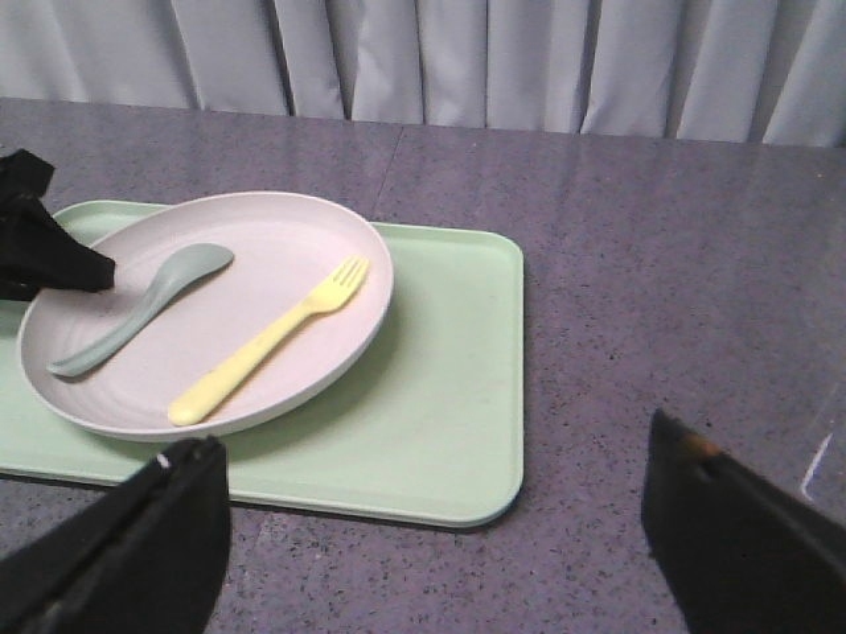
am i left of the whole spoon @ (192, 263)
no
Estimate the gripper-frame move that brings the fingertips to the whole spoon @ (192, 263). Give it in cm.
16.7 centimetres left / 6.7 centimetres down / 34.6 centimetres forward.
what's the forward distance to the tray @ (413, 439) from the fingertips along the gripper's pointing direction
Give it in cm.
Approximately 21.3 centimetres.
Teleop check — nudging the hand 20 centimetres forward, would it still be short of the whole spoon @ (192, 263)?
yes
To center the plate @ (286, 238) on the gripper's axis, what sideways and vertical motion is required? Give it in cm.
10.6 centimetres left / 5.7 centimetres down.
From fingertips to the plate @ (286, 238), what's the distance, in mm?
Approximately 398 millimetres.
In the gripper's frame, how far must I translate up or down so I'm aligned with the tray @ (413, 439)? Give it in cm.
12.7 centimetres down.
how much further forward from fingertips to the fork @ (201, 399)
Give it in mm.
234 millimetres forward.
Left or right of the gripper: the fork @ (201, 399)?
left
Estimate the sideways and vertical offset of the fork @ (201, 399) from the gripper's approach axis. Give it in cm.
13.0 centimetres left / 11.4 centimetres down.
